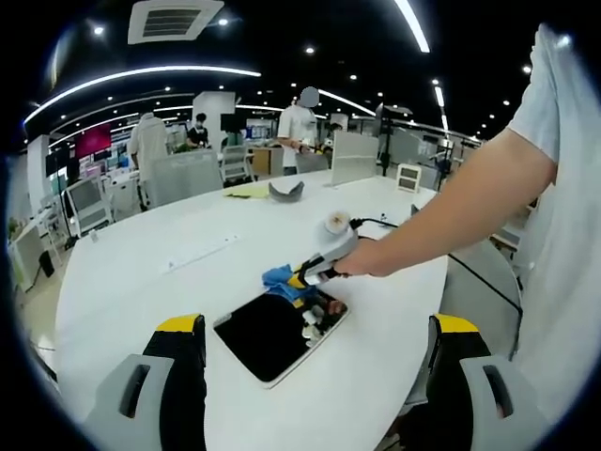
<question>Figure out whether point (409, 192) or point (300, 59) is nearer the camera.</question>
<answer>Point (409, 192) is closer.</answer>
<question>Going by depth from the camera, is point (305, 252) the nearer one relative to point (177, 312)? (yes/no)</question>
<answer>no</answer>
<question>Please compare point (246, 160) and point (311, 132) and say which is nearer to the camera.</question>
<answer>Closer: point (311, 132)</answer>
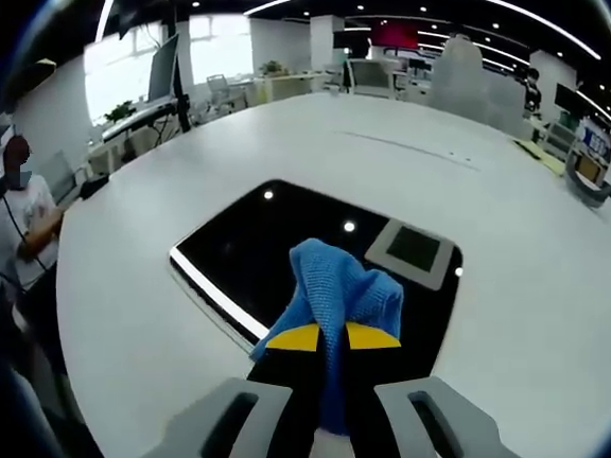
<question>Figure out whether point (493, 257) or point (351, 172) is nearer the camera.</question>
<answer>Point (493, 257) is closer.</answer>
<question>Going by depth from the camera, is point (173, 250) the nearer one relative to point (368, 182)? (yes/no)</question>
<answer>yes</answer>
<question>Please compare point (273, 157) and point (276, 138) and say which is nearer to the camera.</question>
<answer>Closer: point (273, 157)</answer>
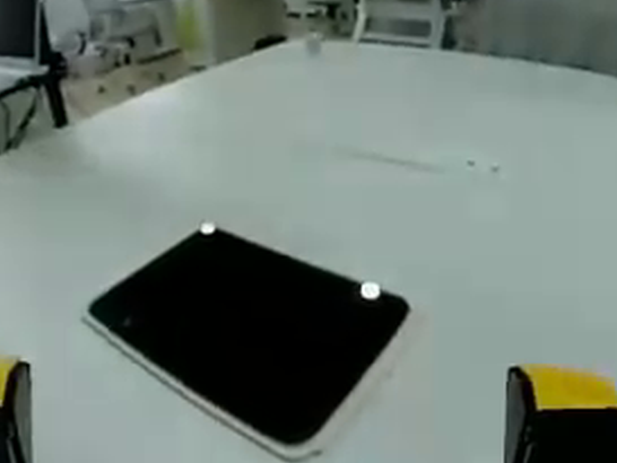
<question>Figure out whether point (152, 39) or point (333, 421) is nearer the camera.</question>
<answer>Point (333, 421) is closer.</answer>
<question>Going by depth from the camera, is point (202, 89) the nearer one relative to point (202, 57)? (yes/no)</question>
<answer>yes</answer>
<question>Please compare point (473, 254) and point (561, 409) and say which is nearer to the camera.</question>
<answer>Closer: point (561, 409)</answer>
